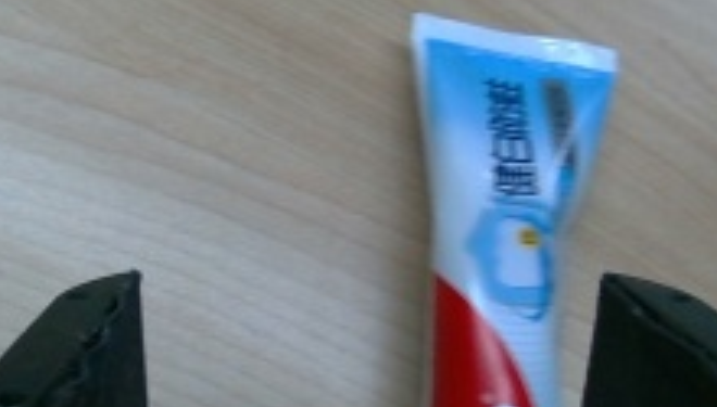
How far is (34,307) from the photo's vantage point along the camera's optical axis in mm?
166

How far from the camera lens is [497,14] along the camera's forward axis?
0.758ft

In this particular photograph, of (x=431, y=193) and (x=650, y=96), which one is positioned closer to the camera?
(x=431, y=193)

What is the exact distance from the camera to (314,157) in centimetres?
19.9

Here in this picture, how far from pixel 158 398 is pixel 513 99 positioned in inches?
4.73

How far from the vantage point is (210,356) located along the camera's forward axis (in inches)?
6.81

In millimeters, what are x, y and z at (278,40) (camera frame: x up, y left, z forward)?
(46, 23, 209)

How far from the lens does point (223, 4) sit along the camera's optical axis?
20.8 centimetres

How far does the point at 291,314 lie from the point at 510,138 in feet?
0.239

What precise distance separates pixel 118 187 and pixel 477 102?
97 millimetres

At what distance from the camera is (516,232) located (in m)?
0.180

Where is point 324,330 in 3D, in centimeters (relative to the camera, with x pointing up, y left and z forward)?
(-3.3, 0.9, 18.3)

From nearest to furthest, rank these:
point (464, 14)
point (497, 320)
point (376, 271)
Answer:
point (497, 320)
point (376, 271)
point (464, 14)

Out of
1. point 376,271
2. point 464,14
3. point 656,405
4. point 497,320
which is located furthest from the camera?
point 464,14

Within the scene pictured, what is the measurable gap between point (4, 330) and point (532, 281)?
0.129 m

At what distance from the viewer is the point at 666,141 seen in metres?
0.231

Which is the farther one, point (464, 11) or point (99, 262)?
point (464, 11)

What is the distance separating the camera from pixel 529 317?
17.3 centimetres

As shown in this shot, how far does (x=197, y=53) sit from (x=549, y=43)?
9.9cm

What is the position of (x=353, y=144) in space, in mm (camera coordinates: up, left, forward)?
(16, 2, 203)

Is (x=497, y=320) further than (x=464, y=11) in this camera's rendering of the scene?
No

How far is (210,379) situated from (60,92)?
8.6cm

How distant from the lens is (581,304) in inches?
8.06
